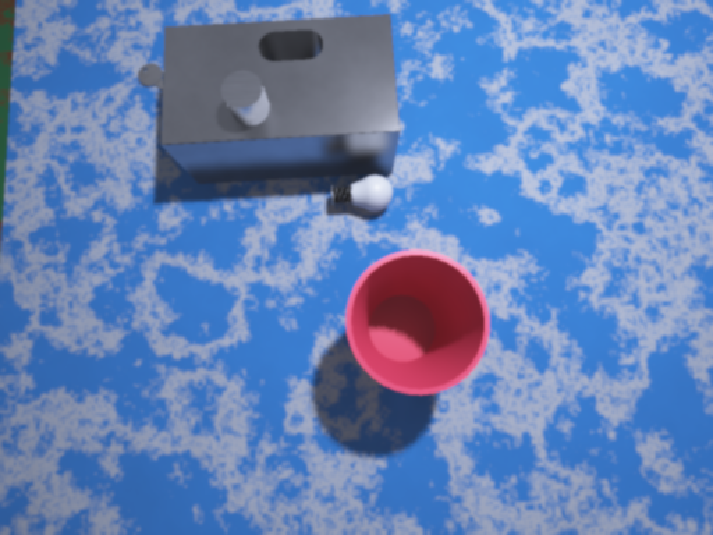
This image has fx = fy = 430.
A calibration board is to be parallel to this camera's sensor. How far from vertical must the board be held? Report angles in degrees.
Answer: 79
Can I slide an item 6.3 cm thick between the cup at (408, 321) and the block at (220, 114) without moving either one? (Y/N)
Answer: Y
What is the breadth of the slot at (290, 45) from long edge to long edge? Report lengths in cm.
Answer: 2.5
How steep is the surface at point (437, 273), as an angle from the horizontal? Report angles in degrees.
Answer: 82
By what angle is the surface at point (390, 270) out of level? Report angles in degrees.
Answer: 82
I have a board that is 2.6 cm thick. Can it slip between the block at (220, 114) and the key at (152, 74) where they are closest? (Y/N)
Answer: N
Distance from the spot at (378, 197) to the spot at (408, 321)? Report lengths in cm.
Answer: 10.3
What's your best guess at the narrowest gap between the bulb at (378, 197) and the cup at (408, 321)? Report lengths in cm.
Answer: 6.6
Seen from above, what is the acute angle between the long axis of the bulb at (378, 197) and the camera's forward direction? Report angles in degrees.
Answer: 89
